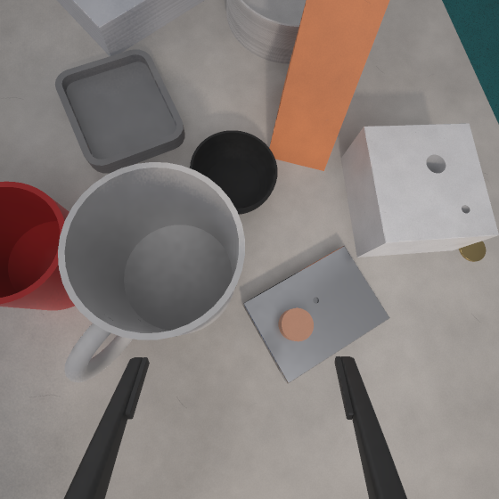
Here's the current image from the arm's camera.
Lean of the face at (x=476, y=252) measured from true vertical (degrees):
90
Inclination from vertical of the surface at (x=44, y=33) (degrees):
90
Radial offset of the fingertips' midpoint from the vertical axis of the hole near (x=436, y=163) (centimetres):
19
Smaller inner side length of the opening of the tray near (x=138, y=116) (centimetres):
7
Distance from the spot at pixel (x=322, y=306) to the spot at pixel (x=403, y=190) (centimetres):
10
